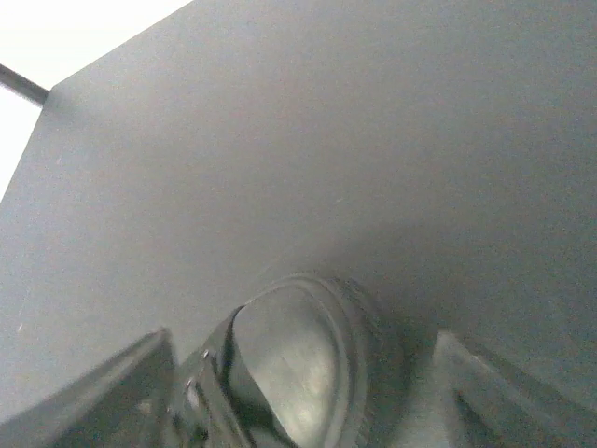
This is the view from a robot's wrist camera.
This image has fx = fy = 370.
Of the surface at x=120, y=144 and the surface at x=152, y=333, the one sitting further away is the surface at x=120, y=144.
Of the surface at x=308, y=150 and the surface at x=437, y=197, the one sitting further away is the surface at x=308, y=150.
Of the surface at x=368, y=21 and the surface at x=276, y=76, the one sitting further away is the surface at x=276, y=76.
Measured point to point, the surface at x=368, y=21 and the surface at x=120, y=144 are 28.8 centimeters apart.
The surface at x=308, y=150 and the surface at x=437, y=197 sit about 8.9 centimeters from each other.
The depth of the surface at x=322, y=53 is 25.2 centimeters.
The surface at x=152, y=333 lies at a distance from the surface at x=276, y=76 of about 20.8 centimeters.
